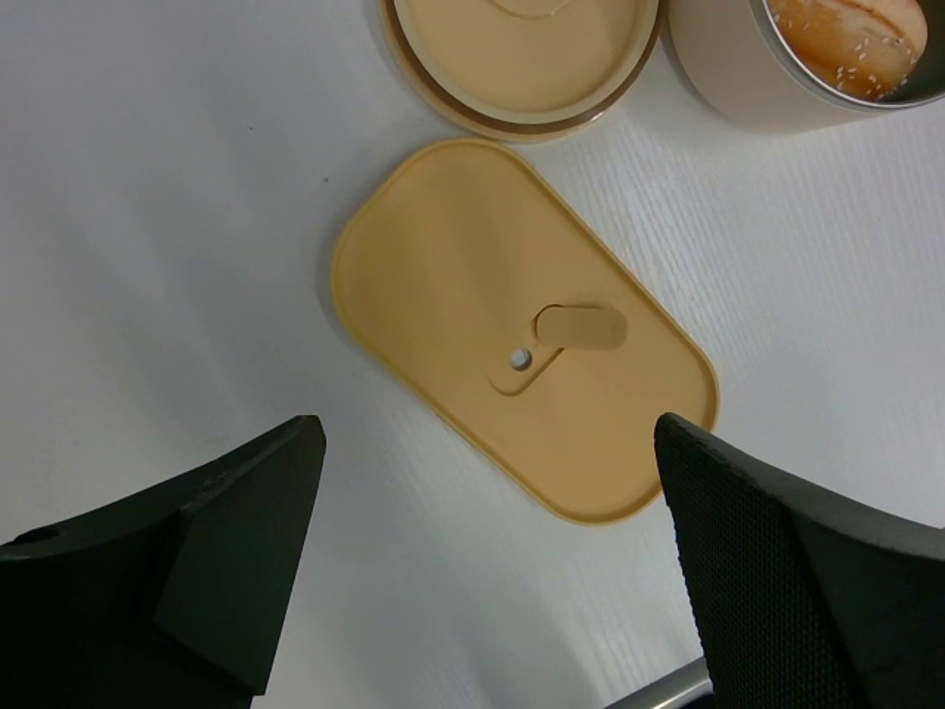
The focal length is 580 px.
### Approaching the bun to sweep it over to the round lid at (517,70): come at it from the left or right, in camera terms?
right

### If the round lid were moved halfway toward the bun, would it then be left of the bun in the camera's view?
yes

